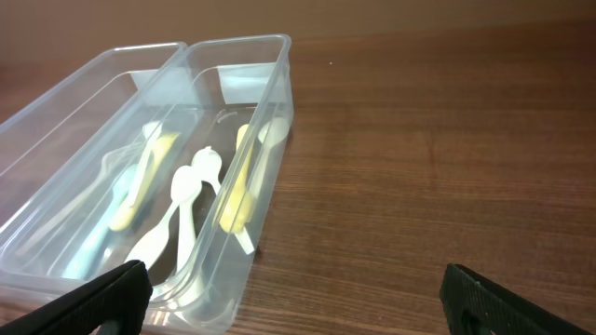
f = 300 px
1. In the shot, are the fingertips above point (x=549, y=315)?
yes
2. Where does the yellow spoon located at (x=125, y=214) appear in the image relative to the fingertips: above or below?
above
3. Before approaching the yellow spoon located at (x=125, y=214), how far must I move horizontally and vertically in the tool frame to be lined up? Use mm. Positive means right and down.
[-178, 104]
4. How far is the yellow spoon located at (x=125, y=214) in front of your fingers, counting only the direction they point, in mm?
190
